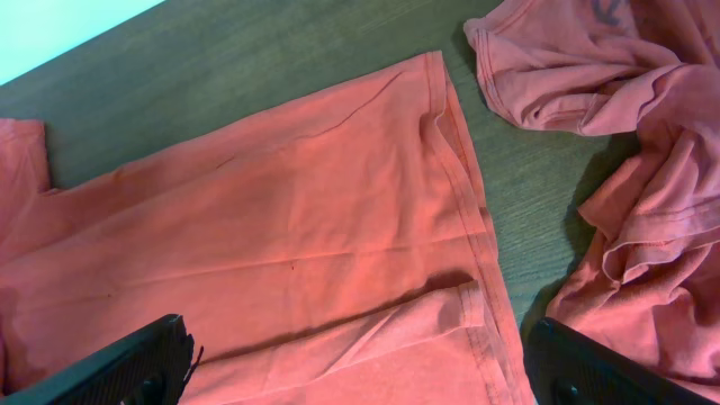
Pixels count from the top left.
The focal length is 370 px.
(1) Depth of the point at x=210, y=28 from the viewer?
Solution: About 37.5 centimetres.
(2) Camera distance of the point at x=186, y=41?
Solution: About 37.7 centimetres.
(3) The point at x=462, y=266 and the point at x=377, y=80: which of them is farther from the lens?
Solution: The point at x=377, y=80.
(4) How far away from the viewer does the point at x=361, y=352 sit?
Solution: About 28.1 centimetres.
